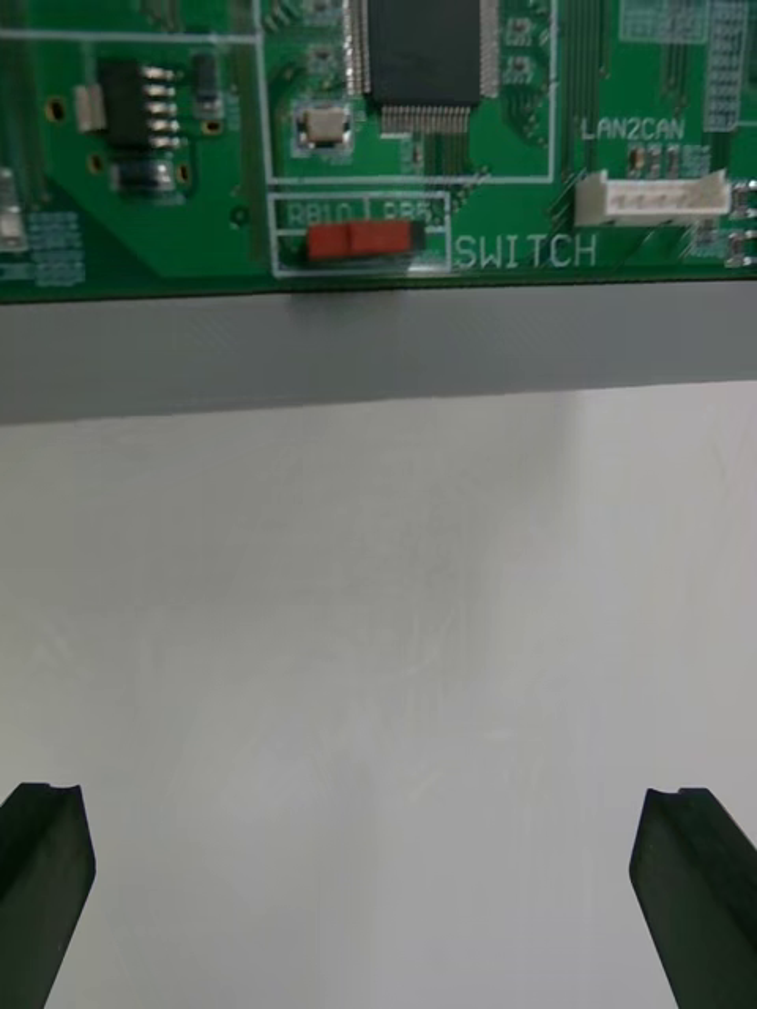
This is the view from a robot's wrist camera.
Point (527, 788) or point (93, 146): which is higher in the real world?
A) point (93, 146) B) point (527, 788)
A) point (93, 146)
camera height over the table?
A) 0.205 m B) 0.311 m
A) 0.205 m
